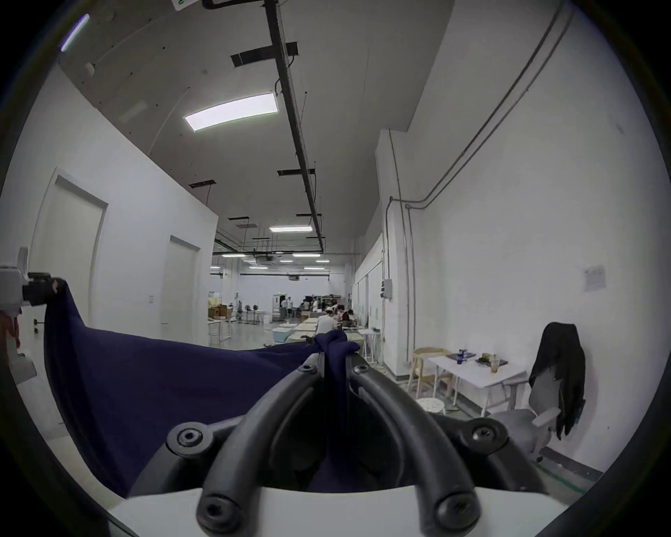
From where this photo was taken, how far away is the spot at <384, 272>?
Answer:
About 13.7 feet
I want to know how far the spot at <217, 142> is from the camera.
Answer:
About 12.7 feet
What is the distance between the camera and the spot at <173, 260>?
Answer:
About 7.9 feet
